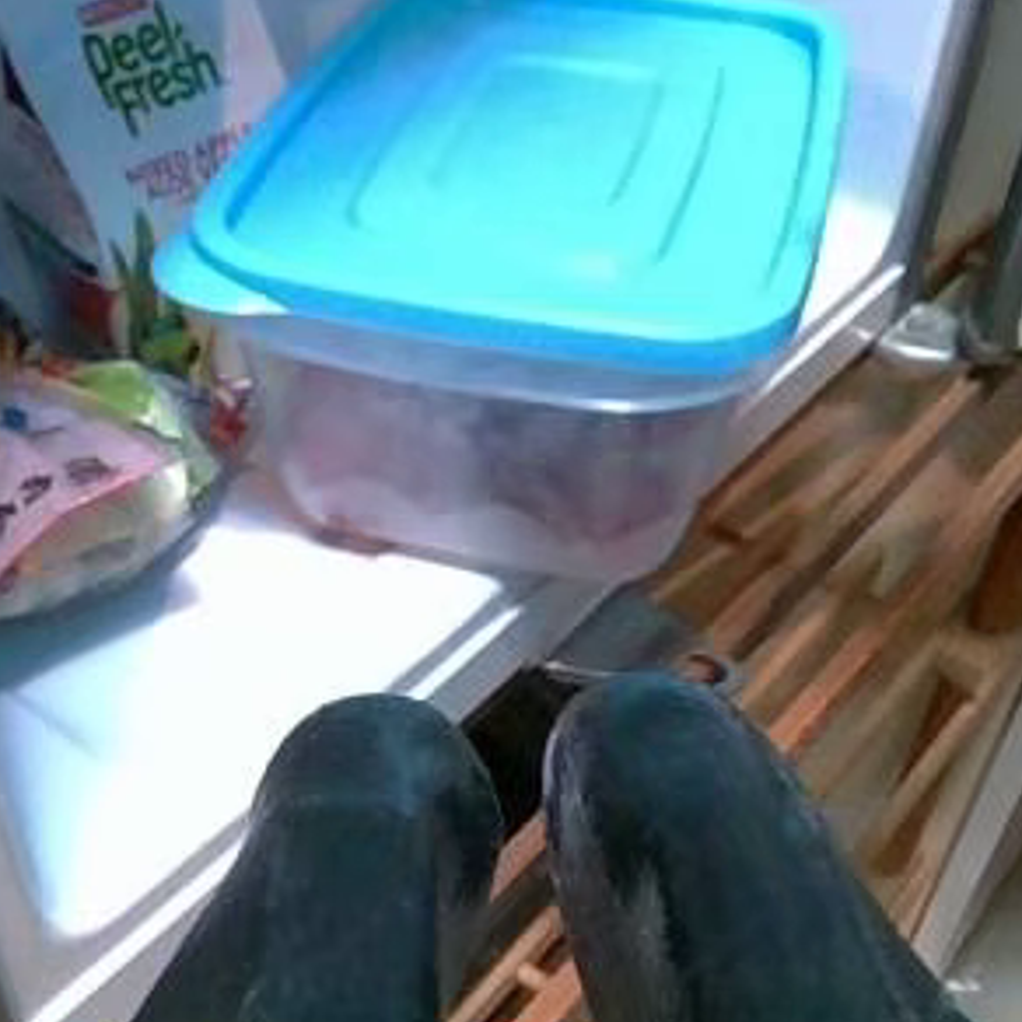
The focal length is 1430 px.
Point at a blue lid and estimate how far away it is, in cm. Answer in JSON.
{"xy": [568, 169], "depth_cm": 32.9}
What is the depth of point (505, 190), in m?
0.321
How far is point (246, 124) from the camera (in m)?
0.369
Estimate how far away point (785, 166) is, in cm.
33.1
